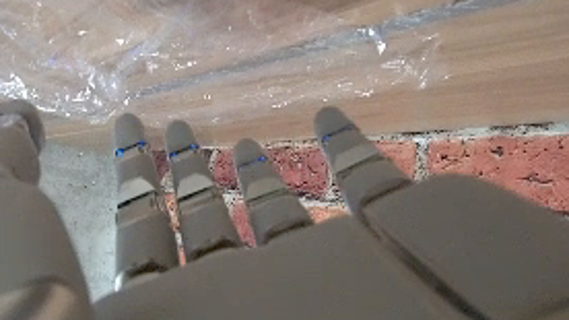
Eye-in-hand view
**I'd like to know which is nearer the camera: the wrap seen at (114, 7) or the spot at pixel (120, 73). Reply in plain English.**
Weighing the wrap seen at (114, 7) against the spot at pixel (120, 73) for camera distance, the nearer is the wrap seen at (114, 7).

